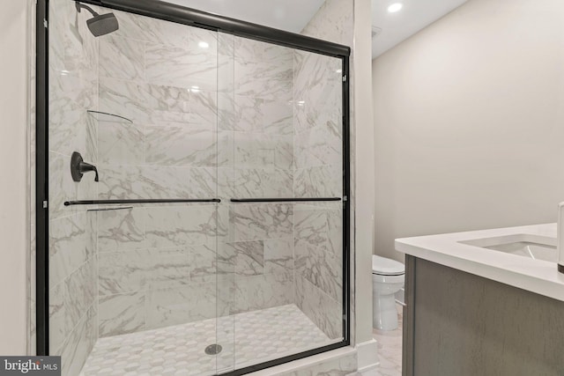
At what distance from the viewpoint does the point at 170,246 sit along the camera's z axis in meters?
2.05

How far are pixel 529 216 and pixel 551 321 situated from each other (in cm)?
145

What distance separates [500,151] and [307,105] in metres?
1.42

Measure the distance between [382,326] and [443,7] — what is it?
259cm

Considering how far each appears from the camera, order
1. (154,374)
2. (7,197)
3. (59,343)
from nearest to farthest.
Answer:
(7,197), (59,343), (154,374)

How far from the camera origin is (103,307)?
1.85 meters

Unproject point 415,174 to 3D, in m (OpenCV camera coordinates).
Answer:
(1.26, -0.13, 2.53)

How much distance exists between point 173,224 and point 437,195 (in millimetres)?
2210

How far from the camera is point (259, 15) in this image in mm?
2143

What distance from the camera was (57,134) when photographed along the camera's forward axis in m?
1.20

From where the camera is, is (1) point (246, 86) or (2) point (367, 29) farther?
(1) point (246, 86)

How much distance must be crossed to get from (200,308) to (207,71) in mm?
1869

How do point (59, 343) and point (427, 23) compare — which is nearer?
point (59, 343)

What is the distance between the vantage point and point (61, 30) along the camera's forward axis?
124cm

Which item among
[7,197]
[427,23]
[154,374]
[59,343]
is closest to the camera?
[7,197]

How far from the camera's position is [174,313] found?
202 centimetres

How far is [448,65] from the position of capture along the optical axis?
2221mm

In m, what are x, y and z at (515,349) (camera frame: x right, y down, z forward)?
(0.62, 0.43, 0.71)

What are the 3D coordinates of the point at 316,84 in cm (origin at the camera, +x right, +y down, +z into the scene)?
(26, -77, 198)

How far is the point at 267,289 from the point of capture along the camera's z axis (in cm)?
224

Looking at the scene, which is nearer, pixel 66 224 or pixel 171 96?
pixel 66 224

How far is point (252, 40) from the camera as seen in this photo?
1608mm

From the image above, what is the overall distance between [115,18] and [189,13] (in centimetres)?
36
